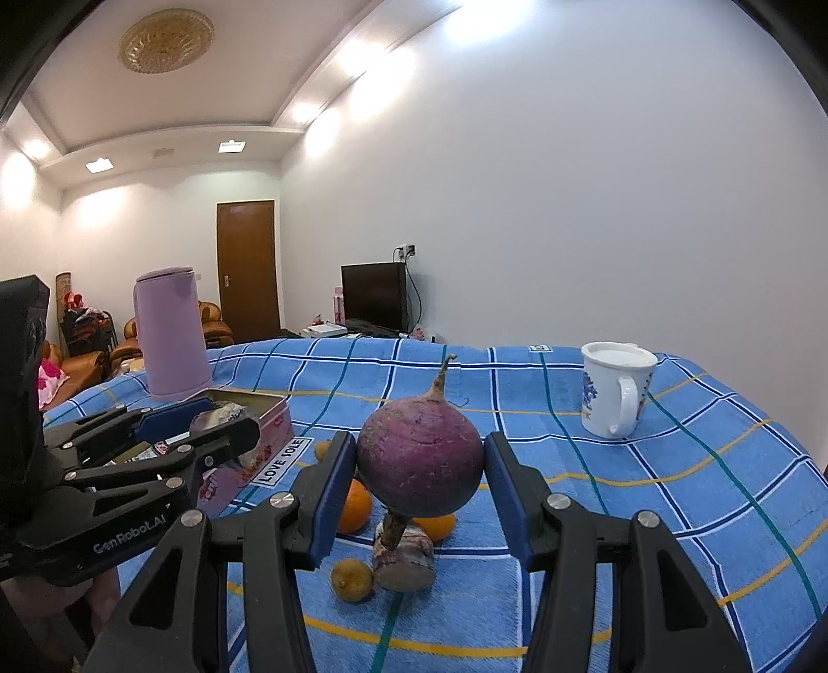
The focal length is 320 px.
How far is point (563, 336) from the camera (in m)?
1.285
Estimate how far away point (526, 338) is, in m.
1.436
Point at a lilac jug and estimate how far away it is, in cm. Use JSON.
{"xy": [165, 297], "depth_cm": 39.9}
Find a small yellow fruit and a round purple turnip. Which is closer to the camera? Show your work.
Small yellow fruit: at (352, 578), depth ≈ 15.1 cm
Round purple turnip: at (420, 456), depth ≈ 9.9 cm
Comparison: 9.9 < 15.1
Closer: round purple turnip
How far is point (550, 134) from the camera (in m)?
1.074
